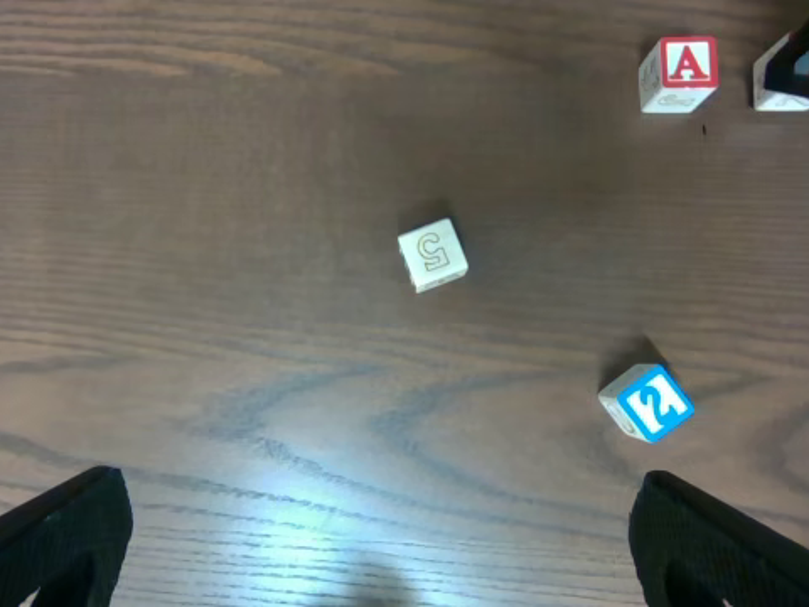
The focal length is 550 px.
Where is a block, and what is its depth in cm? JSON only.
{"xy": [680, 66], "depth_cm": 29.4}
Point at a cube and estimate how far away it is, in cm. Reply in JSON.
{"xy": [646, 402], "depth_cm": 27.8}
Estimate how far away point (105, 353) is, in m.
0.332
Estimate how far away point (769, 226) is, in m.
0.311
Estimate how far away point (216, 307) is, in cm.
33.0
